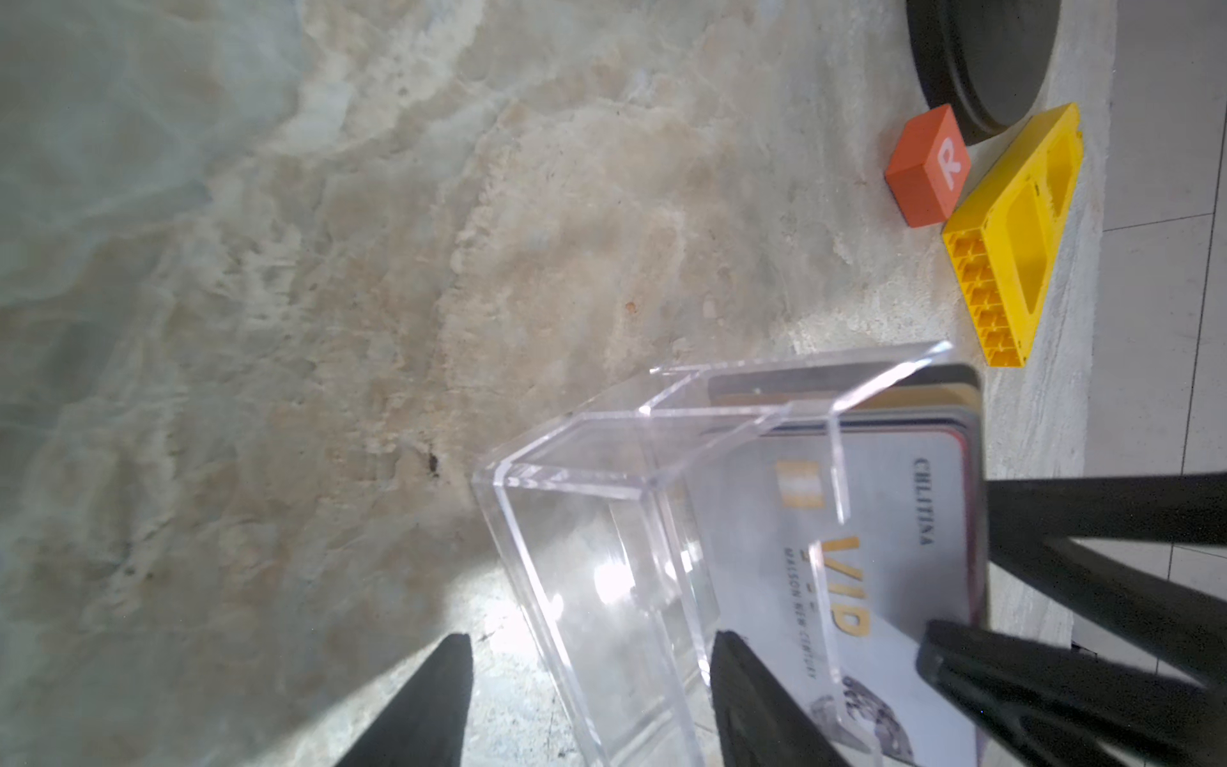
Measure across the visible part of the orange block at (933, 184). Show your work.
Actual size ~ 4.4 cm
Edges: (910, 120), (946, 220)
Size in pixels = sqrt((946 - 910)**2 + (220 - 120)**2) = 106 px
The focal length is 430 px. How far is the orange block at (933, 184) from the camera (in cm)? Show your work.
Depth = focal length * actual size / size in pixels = 430 * 4.4 / 106 = 17.8 cm
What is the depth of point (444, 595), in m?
0.10
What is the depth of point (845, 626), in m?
0.10
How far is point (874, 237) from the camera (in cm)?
18.5
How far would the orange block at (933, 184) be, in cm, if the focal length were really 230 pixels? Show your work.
Depth = focal length * actual size / size in pixels = 230 * 4.4 / 106 = 9.5 cm
